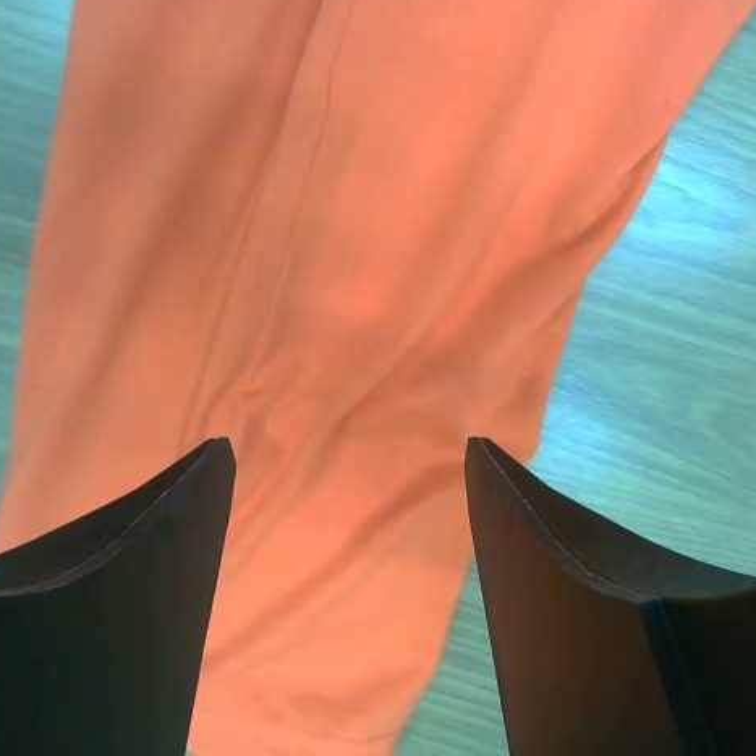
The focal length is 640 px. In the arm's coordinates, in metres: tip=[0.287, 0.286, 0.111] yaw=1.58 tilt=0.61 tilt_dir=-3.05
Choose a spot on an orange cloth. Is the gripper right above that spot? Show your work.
Orange cloth: pixel (337, 198)
Where the gripper would land: (369, 357)
Offset right in the picture ≈ -0.010 m
Offset up in the picture ≈ 0.058 m
Picture right, in the arm's axes = (cos(yaw), sin(yaw)) = (cos(1.58), sin(1.58)) = (-0.009, 1.000)
Picture up, in the arm's axes = (-sin(yaw), cos(yaw)) = (-1.000, -0.009)
Move = offset right × picture right + offset up × picture up = -0.010 × (-0.009, 1.000) + 0.058 × (-1.000, -0.009) = (-0.058, -0.011) m
New position = tip + move = (0.287, 0.286) + (-0.058, -0.011) = (0.229, 0.275) m
Distance to move = √((-0.058)² + (-0.011)²) = 0.059 m
Lined up (within 0.02 m)? 0.059 ≥ 0.02, so no
